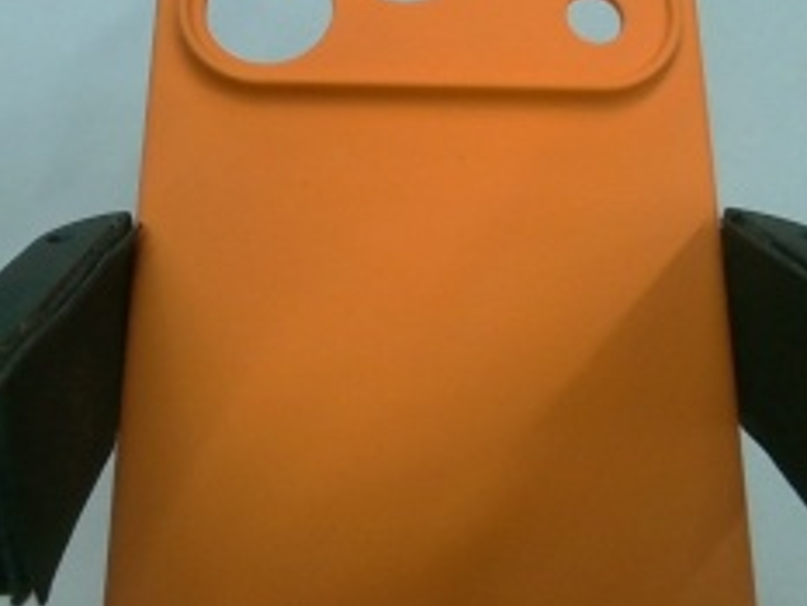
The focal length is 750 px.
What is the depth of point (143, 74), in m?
0.216
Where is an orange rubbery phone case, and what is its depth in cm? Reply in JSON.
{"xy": [431, 444], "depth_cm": 7.9}
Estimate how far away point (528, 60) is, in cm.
9.0
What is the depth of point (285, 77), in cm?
8.9
